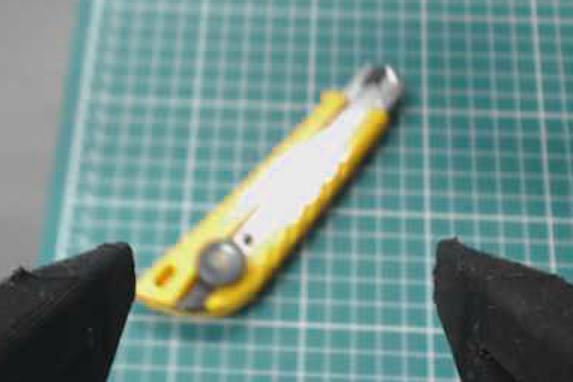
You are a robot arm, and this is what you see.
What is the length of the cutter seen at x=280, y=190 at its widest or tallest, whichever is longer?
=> Roughly 134mm.
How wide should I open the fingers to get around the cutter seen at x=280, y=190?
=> Roughly 32mm.
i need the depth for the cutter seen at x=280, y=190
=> Roughly 381mm.
